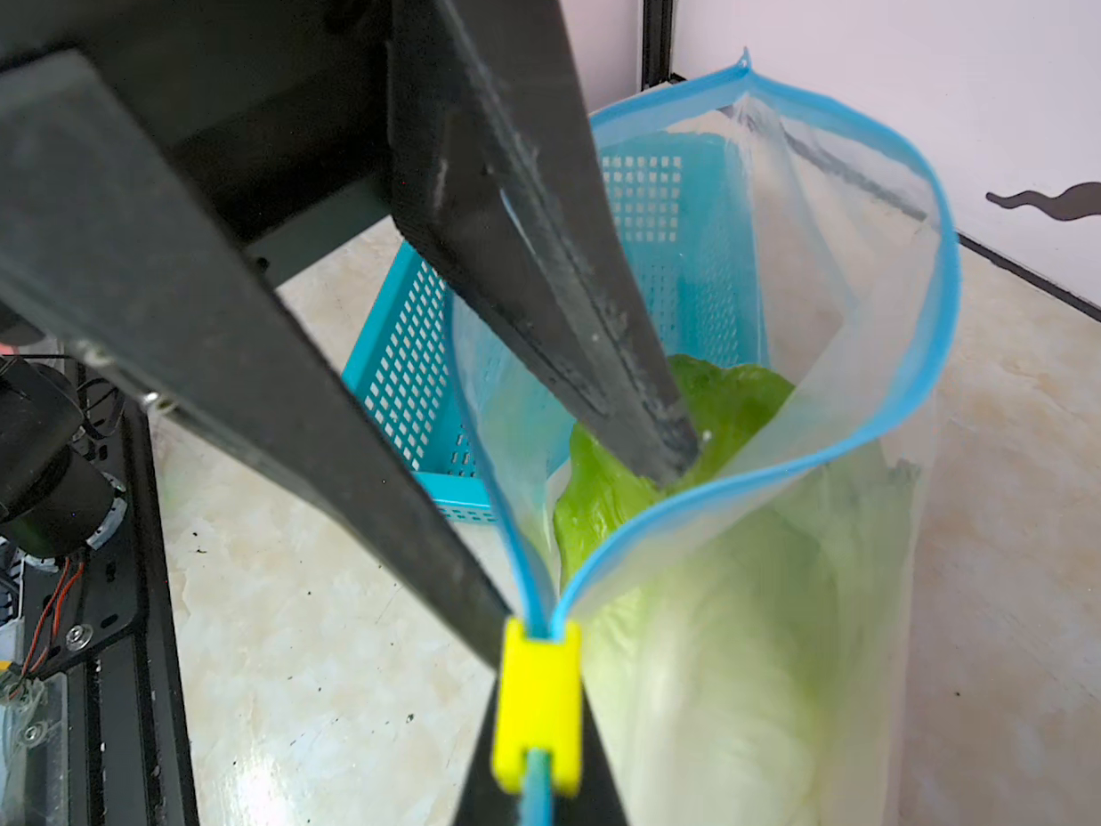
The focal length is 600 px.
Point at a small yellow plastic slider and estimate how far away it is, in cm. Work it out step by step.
Location: (539, 703)
Endpoints: (497, 705), (582, 708)
Apparent span = sqrt((582 - 497)^2 + (708 - 705)^2) = 85 px
Physical span: about 1.1 cm
Distance from the camera = focal length * physical span / apparent span = 600 * 1.1 / 85 = 7.8 cm
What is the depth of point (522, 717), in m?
0.074
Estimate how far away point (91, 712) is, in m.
0.367
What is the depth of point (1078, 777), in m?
0.297
